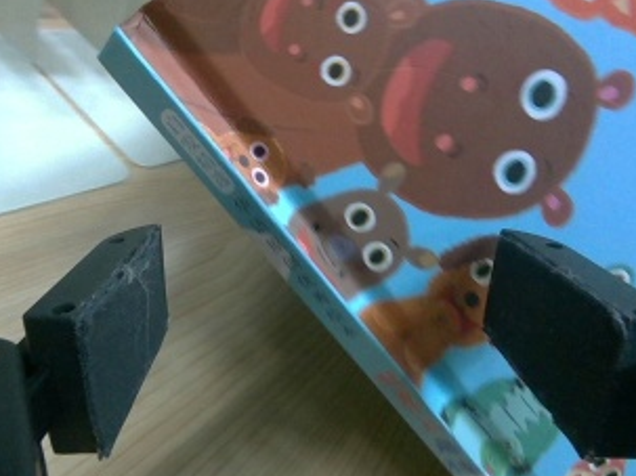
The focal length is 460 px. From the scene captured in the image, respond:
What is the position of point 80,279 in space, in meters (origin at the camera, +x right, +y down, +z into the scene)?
(-0.040, 0.007, 0.073)

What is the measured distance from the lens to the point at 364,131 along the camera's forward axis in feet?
0.407

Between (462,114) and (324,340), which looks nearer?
(462,114)

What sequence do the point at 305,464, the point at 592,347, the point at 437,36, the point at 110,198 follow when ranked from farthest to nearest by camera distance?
the point at 110,198 → the point at 305,464 → the point at 437,36 → the point at 592,347

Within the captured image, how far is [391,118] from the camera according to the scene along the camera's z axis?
123 mm

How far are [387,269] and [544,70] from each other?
6.5cm

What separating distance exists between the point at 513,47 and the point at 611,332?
8.1 cm

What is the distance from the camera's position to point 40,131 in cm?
21.9

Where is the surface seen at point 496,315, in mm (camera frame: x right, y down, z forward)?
(37, 16, 99)

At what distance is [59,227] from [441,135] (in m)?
0.160

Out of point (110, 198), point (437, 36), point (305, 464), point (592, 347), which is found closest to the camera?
point (592, 347)

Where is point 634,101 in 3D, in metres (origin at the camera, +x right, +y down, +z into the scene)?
(0.080, -0.034, 0.121)

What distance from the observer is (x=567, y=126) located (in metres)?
0.122

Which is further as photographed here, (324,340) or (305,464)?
(324,340)

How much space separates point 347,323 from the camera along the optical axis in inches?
4.87

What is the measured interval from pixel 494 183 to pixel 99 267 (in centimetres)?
10.0

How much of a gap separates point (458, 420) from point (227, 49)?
0.121m

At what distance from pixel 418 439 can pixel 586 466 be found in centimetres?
8.3

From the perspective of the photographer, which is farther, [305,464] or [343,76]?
[305,464]

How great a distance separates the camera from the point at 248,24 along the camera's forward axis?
0.392 feet

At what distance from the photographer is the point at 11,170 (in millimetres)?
193

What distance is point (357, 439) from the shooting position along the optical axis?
189mm

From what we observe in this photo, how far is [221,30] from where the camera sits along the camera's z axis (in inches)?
4.71
